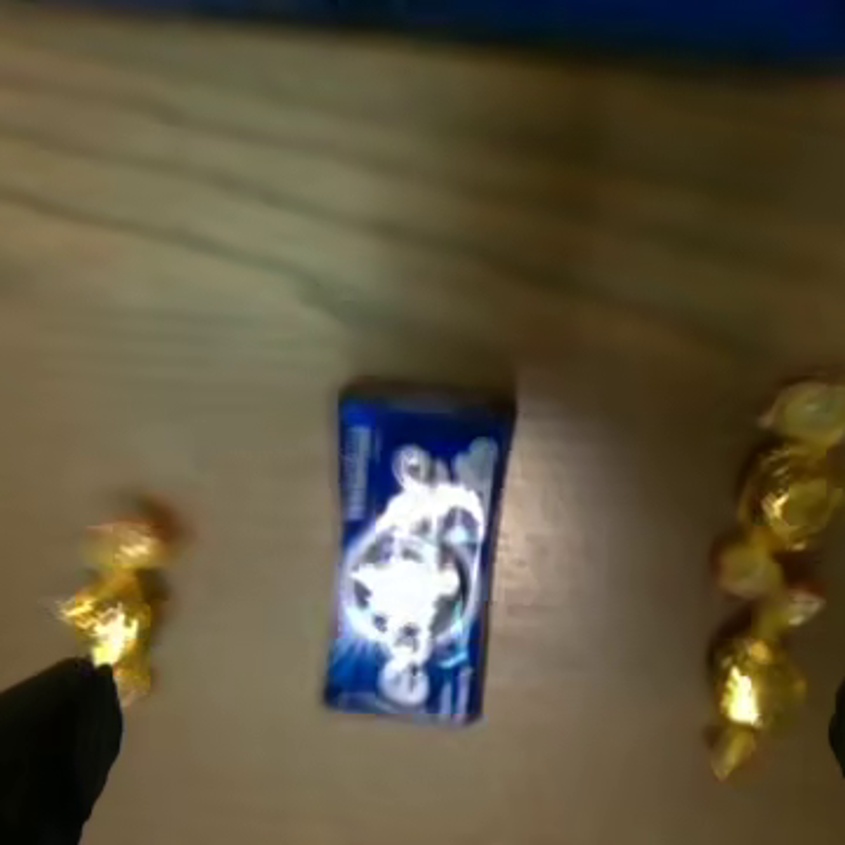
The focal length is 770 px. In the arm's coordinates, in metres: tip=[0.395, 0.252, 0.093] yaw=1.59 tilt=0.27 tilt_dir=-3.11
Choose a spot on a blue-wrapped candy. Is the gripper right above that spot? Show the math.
Blue-wrapped candy: pixel (418, 583)
Spot straight below the gripper: (490, 493)
Error right in the picture: about -0.015 m
Error up in the picture: about -0.021 m
Picture right, in the arm's axes = (cos(yaw), sin(yaw)) = (cos(1.59), sin(1.59)) = (-0.019, 1.000)
Picture up, in the arm's axes = (-sin(yaw), cos(yaw)) = (-1.000, -0.019)
Move = error right * picture right + error up * picture up = -0.015 * (-0.019, 1.000) + (-0.021) * (-1.000, -0.019) = (0.021, -0.015) m
Goal = tip + move = (0.395, 0.252) + (0.021, -0.015) = (0.416, 0.237) m
Length of the move = sqrt(0.021^2 + (-0.015)^2) = 0.026 m
Lined up (within 0.02 m)? 0.026 >= 0.02, so no
